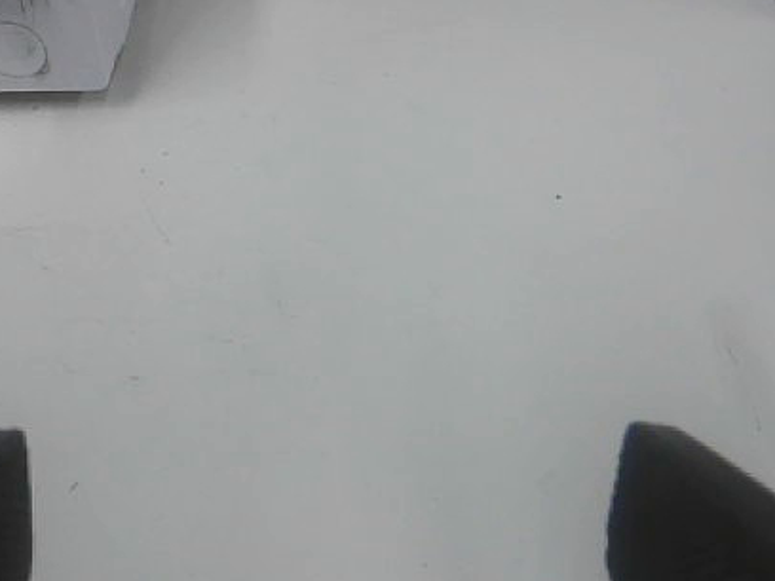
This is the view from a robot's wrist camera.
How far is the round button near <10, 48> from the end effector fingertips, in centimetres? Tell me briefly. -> roughly 43.6 cm
